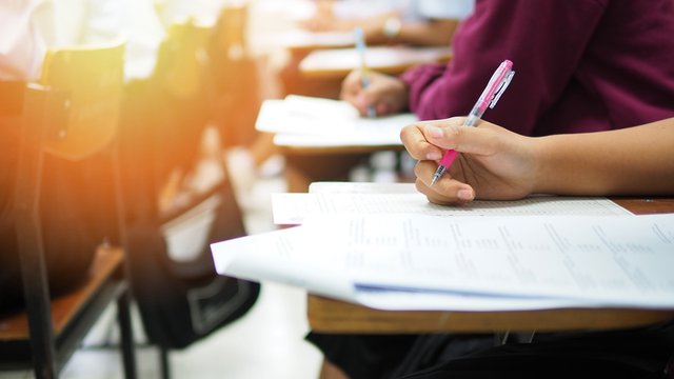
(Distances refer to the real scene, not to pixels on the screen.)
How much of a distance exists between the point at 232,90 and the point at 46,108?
7.97 feet

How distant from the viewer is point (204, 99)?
2.20 meters

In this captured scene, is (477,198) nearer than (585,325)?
No

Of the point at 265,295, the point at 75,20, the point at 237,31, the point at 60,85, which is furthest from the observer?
the point at 237,31

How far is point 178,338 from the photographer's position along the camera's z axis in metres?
1.75

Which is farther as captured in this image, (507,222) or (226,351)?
(226,351)

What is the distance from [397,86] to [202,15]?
1679 mm

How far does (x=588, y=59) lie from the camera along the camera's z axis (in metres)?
0.89

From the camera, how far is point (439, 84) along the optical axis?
108 centimetres

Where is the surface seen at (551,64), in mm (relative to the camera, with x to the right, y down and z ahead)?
(289, -168, 875)

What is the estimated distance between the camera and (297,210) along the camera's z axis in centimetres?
64

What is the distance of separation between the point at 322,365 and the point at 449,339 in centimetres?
31

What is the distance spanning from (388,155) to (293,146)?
330 centimetres

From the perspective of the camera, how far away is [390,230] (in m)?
0.58

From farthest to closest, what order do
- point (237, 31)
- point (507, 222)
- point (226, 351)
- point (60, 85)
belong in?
point (237, 31) > point (226, 351) > point (60, 85) > point (507, 222)

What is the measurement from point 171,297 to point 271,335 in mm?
410

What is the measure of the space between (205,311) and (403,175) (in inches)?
65.8

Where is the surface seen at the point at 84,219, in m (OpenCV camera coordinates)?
(-0.50, 0.06, 1.27)

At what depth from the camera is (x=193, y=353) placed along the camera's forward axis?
194 centimetres

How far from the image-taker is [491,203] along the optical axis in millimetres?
696

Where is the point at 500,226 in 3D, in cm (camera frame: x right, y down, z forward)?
(15, 3, 59)

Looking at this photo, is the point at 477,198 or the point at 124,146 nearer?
the point at 477,198

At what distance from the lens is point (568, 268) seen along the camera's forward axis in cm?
49
